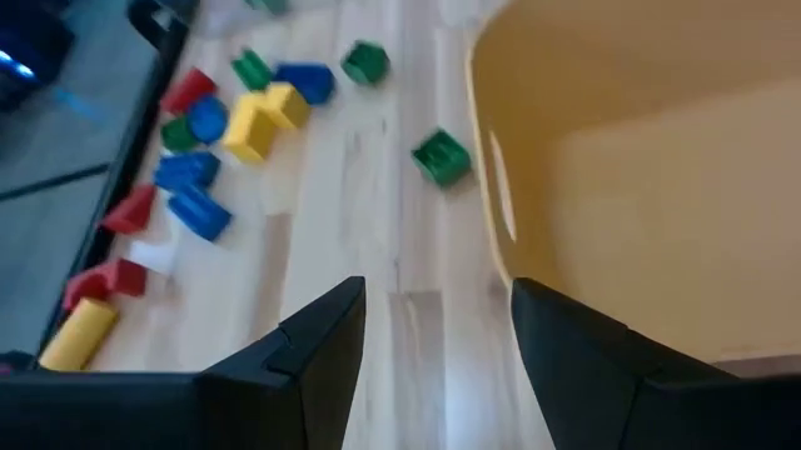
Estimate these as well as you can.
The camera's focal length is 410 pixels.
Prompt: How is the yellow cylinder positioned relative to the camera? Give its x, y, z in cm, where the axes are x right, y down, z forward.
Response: (-28.7, 10.4, 34.4)

